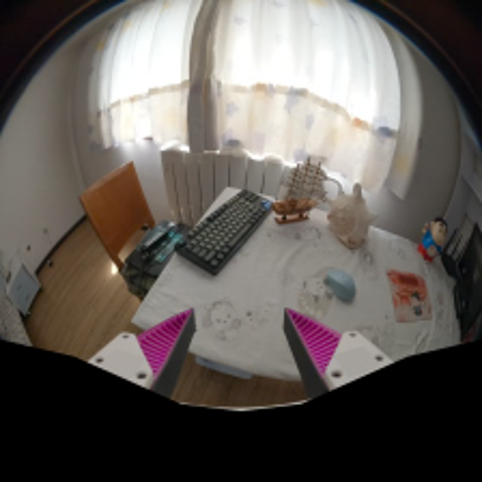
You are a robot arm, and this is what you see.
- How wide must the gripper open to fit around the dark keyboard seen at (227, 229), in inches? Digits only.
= 5.0
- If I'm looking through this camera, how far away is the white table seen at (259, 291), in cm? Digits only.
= 42.1
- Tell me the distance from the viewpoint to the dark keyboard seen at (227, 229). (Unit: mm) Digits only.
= 513
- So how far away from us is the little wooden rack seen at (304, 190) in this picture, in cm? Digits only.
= 54.3
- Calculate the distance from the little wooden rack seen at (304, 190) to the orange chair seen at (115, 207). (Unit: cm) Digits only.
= 76.3
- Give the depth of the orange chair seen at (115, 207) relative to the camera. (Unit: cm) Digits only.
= 68.5
